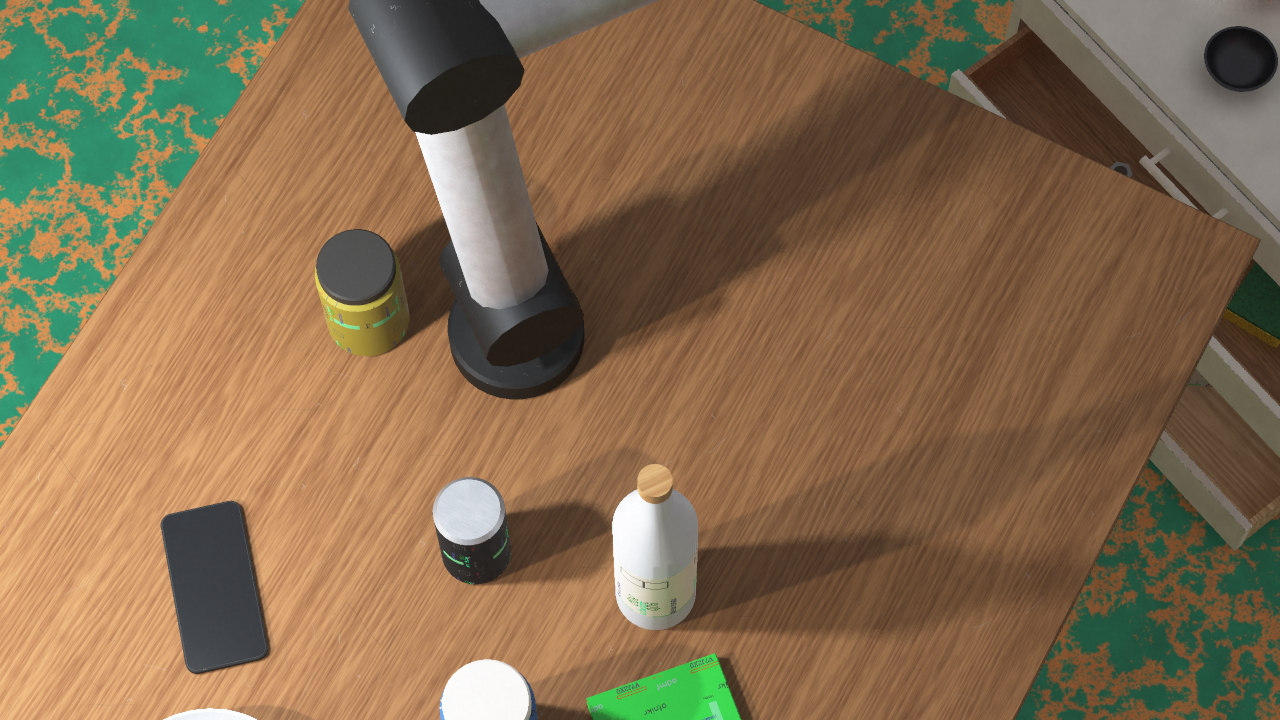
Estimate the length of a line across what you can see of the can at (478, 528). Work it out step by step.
Real span ≈ 6.4 cm
Opposite edges: (437, 536), (507, 524)
Span in pixels = √((507 − 437)² + (536 − 524)²) = 71 px
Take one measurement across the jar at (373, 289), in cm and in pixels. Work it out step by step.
Real span ≈ 7.8 cm
Opposite edges: (321, 300), (403, 284)
Span in pixels = √((403 − 321)² + (300 − 284)²) = 84 px
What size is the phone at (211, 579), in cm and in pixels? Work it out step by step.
Real span ≈ 16.0 cm
Opposite edges: (198, 507), (228, 666)
Span in pixels = √((228 − 198)² + (666 − 507)²) = 162 px
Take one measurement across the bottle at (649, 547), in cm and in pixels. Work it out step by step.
Real span ≈ 7.4 cm
Opposite edges: (613, 547), (697, 547)
Span in pixels = 697 − 613 = 84 px
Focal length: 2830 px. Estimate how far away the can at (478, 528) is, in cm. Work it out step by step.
Depth = focal length × real span / span in pixels = 2830 × 6.4 / 71 = 255.1 cm
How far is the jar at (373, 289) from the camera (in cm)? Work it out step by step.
Depth = focal length × real span / span in pixels = 2830 × 7.8 / 84 = 262.8 cm
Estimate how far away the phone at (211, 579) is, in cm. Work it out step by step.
Depth = focal length × real span / span in pixels = 2830 × 16.0 / 162 = 279.5 cm
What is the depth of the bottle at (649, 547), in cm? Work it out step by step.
Depth = focal length × real span / span in pixels = 2830 × 7.4 / 84 = 249.3 cm
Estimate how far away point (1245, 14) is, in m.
3.272
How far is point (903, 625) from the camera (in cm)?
265.4
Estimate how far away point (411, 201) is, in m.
2.829
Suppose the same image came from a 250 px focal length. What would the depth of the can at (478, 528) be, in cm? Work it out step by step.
Depth = focal length × real span / span in pixels = 250 × 6.4 / 71 = 22.5 cm
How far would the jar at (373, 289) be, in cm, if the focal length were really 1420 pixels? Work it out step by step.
Depth = focal length × real span / span in pixels = 1420 × 7.8 / 84 = 131.9 cm
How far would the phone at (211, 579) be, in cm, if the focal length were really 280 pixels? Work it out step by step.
Depth = focal length × real span / span in pixels = 280 × 16.0 / 162 = 27.7 cm
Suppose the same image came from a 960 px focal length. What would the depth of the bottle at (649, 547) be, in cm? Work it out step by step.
Depth = focal length × real span / span in pixels = 960 × 7.4 / 84 = 84.6 cm
